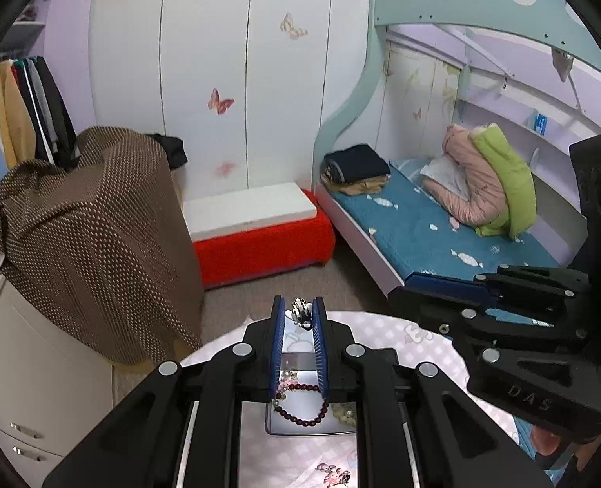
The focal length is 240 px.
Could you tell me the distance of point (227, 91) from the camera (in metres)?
0.90

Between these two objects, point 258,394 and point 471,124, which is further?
point 471,124

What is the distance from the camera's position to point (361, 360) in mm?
74

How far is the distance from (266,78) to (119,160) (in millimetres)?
781

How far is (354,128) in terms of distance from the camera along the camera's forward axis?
1.23m

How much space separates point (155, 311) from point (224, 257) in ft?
1.78

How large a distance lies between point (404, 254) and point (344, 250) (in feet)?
2.05

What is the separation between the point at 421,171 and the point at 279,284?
39.89 inches

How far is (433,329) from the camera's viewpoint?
10.0 centimetres

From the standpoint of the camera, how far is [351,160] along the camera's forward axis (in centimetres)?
114.1

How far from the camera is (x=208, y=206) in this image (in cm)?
112.3

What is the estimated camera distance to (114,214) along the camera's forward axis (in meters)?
0.40

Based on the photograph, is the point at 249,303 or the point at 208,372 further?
the point at 249,303

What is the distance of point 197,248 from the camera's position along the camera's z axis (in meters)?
0.97

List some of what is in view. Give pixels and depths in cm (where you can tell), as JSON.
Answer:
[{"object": "small silver ornament", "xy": [302, 309], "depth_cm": 12.8}, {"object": "red bench", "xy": [262, 250], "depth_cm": 112.0}, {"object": "shallow clear tray", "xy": [313, 430]}, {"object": "brown dotted cover", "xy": [102, 234], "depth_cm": 36.4}, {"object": "round table", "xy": [376, 328], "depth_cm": 33.5}, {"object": "dark red bead bracelet", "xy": [304, 412]}]

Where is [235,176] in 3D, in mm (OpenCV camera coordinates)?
(-339, -357, 1197)

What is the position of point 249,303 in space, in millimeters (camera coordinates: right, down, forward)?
(-254, 299, 1167)

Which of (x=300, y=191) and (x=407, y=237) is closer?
(x=407, y=237)
